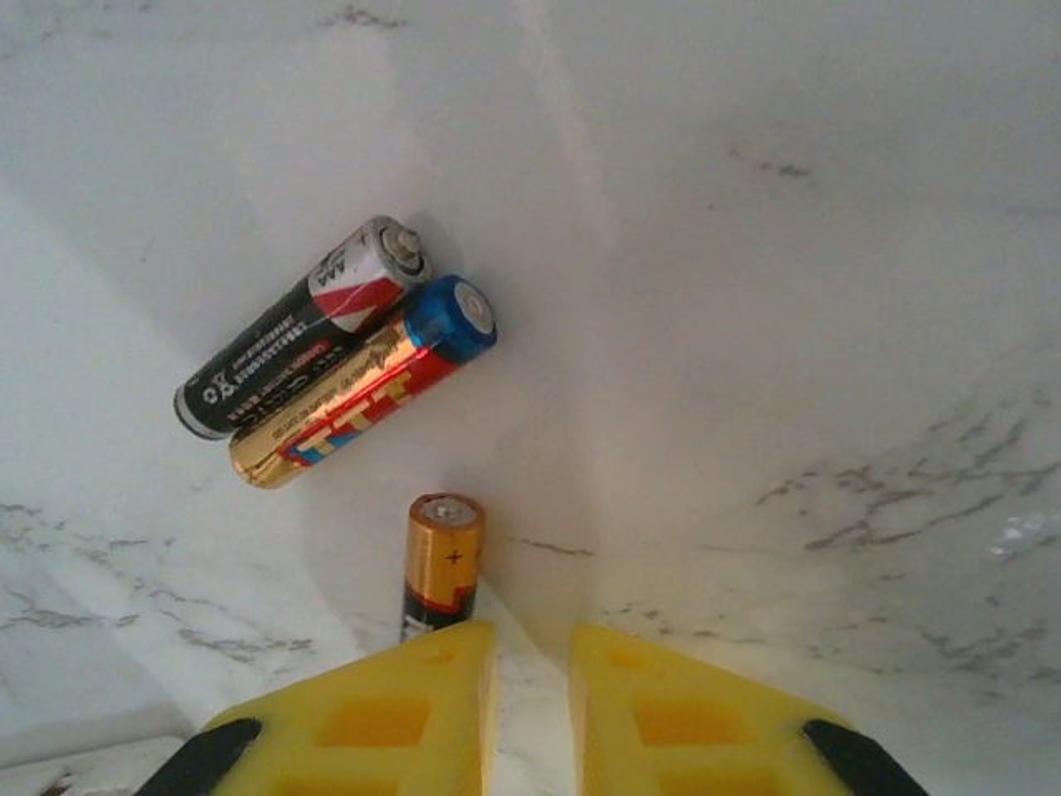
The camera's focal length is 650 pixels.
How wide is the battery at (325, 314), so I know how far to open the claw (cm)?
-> 1.1cm
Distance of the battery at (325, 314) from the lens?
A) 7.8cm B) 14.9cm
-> A
